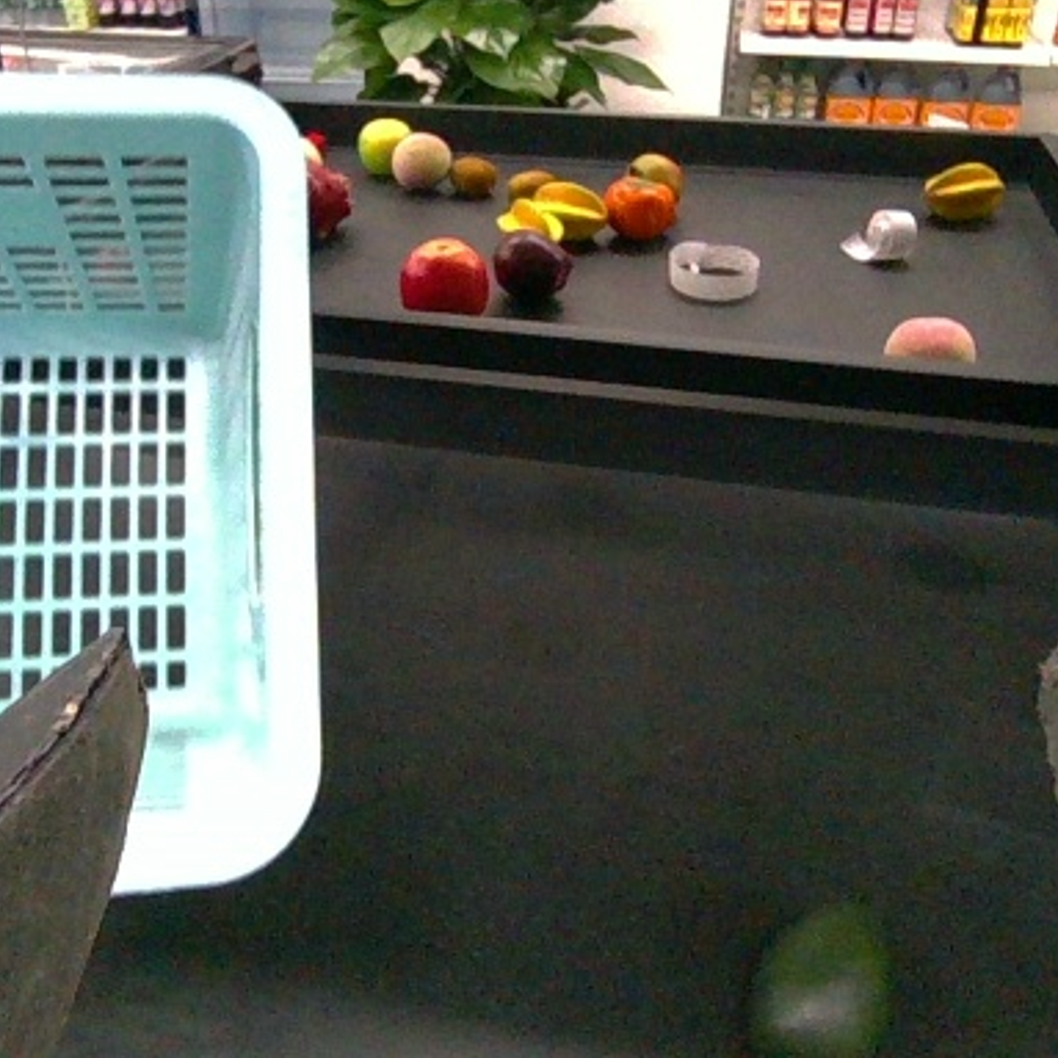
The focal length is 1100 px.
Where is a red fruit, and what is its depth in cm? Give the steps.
Pixel: (440, 272)
Edges: (401, 276), (487, 276)
Size in pixels = 487 - 401 = 86 px
True size ≈ 8.9 cm
Depth = focal length * true size / size in pixels = 1100 * 8.9 / 86 = 113.8 cm
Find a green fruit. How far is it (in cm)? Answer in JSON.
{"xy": [379, 133], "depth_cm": 154.1}
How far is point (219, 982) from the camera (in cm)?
53.3
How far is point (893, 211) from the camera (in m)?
1.402
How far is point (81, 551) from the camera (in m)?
0.508
